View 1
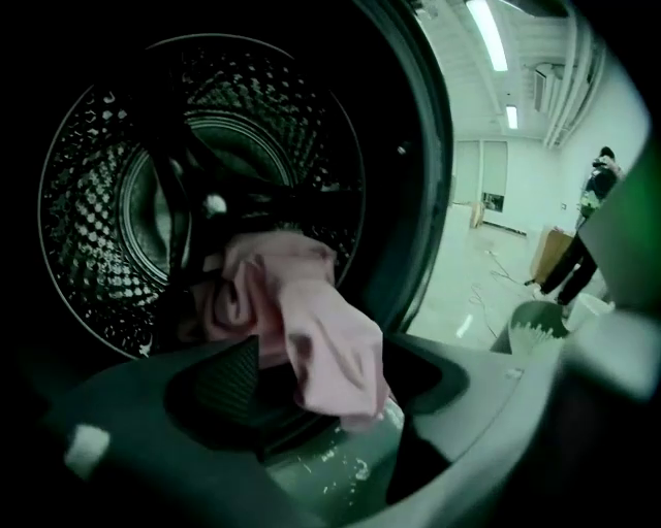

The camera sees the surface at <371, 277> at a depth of 20.0 centimeters.
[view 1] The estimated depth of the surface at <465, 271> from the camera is 135.0 centimeters.
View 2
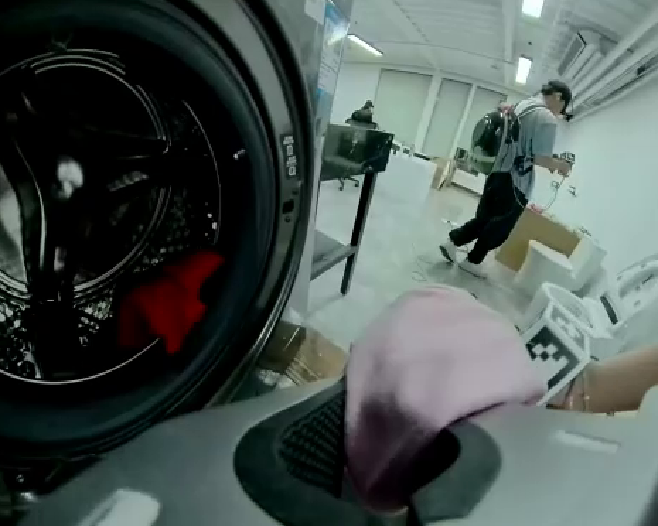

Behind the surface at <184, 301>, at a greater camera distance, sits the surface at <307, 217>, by 6.4 centimeters.
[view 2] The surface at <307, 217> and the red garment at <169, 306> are 22.8 centimeters apart.
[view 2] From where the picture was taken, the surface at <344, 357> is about 60.5 centimeters away.
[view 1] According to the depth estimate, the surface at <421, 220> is 15.5 centimeters from the camera.
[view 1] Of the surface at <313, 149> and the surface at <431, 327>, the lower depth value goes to the surface at <313, 149>.
